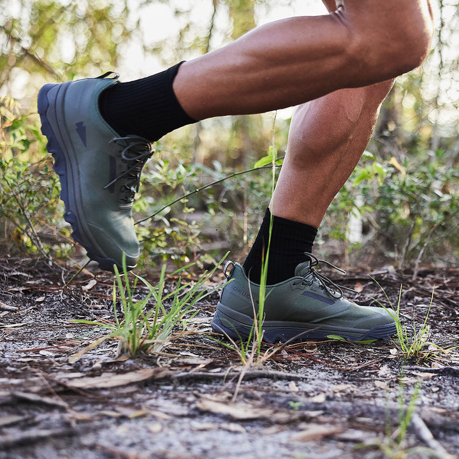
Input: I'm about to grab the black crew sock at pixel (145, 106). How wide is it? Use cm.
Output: 9.6cm
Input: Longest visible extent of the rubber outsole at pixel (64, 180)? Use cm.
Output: 29.3cm
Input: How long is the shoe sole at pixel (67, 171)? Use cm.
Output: 29.7cm
